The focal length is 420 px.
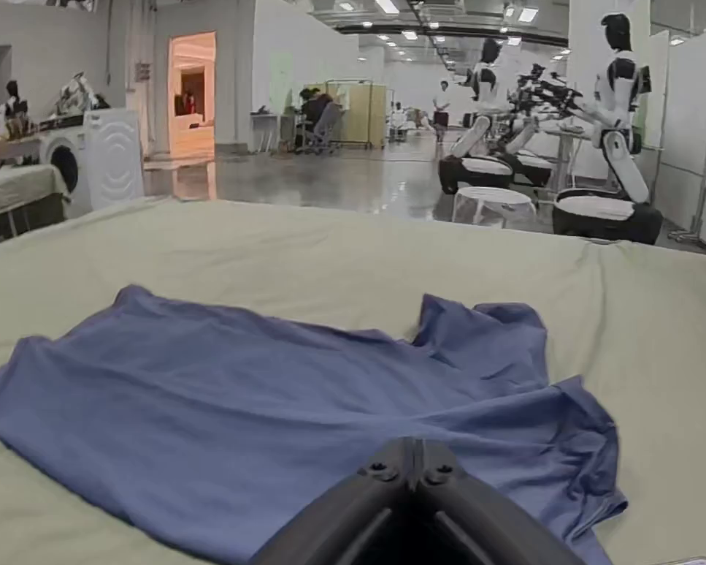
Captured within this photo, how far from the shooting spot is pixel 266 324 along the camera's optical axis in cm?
52.9

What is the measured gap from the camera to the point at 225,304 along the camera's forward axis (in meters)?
0.60

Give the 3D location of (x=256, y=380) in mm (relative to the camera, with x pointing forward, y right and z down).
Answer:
(427, -103, 103)

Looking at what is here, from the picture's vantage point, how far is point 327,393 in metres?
0.41

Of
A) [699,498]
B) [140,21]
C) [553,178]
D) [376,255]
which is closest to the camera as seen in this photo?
[699,498]

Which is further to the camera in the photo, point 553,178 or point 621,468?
point 553,178

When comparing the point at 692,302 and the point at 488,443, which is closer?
the point at 488,443

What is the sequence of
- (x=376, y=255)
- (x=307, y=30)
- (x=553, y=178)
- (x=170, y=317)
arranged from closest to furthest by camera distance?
(x=170, y=317) < (x=376, y=255) < (x=553, y=178) < (x=307, y=30)

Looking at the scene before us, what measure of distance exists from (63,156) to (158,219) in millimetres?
2111

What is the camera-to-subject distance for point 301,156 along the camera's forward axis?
7007mm

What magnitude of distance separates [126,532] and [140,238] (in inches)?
31.43

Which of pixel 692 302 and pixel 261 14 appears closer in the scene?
pixel 692 302

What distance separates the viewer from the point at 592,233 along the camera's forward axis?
221.5cm

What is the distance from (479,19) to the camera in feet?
24.06

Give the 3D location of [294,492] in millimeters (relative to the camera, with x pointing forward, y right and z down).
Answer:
(290, -48, 158)

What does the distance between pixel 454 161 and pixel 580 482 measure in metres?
3.87

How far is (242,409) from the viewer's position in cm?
37.9

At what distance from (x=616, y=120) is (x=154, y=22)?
8.52 m

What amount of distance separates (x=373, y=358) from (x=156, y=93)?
28.930 feet

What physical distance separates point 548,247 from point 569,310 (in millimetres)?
371

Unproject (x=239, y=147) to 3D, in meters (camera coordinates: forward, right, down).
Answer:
(7.408, -2.183, -2.497)

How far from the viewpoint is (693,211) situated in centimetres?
261.9

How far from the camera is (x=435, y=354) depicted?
0.47m
